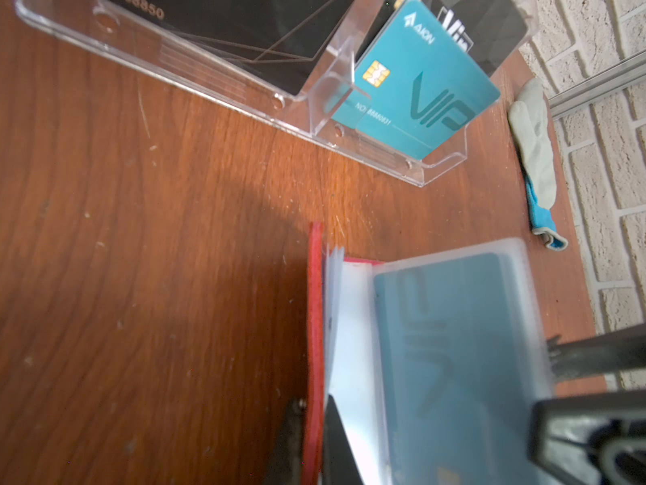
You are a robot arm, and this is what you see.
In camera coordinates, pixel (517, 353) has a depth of 0.085 meters.
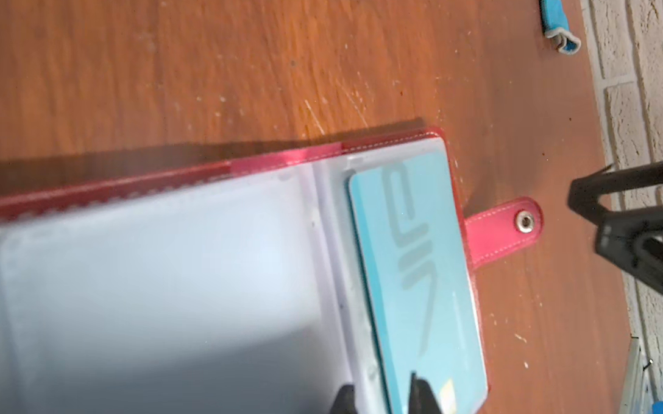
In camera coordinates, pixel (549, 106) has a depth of 0.325 meters.
